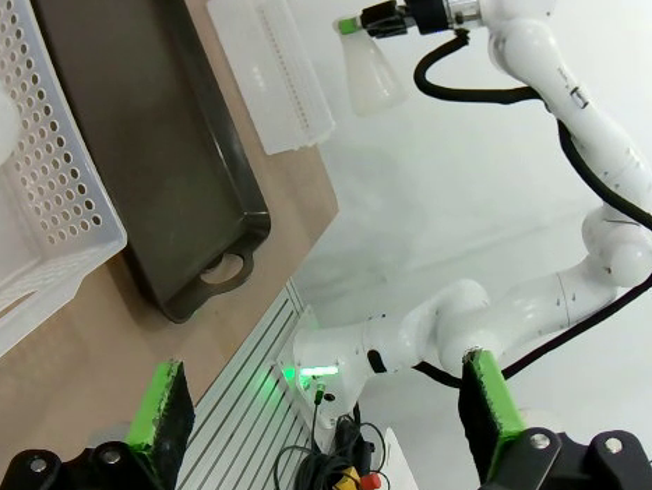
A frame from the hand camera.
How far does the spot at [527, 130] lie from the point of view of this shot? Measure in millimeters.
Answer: 1620 mm
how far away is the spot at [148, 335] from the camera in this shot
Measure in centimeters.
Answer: 43.0 cm
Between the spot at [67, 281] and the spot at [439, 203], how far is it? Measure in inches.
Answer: 64.9 in
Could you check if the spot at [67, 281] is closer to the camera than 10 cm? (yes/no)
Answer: no
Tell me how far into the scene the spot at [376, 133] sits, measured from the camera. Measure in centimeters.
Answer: 173.6 cm
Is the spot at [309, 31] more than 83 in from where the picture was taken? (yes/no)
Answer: no
